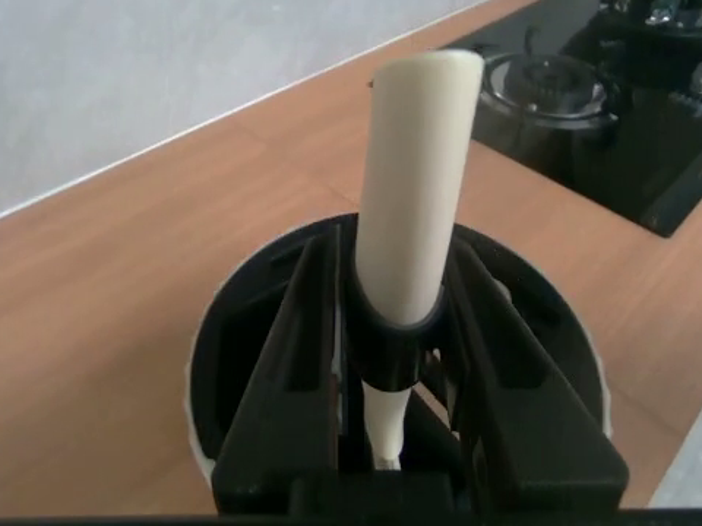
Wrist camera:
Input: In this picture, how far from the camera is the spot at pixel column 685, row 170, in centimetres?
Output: approx. 54.4 centimetres
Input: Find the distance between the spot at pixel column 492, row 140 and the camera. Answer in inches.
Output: approx. 23.3 inches
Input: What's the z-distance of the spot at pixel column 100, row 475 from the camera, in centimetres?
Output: approx. 31.7 centimetres
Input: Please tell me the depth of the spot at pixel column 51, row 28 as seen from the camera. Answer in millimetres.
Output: approx. 460 millimetres
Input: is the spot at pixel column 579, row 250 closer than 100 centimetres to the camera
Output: yes
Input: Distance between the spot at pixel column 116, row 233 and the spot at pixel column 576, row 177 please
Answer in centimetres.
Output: approx. 50.0 centimetres
